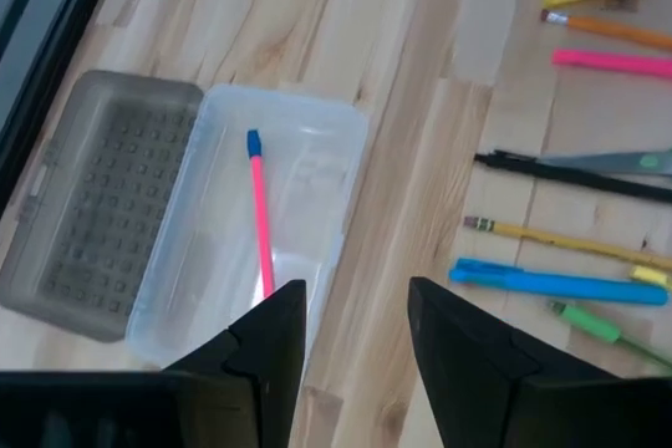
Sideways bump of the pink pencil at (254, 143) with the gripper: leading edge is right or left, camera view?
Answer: Left.
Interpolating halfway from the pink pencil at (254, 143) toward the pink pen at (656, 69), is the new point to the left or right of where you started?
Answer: Right.
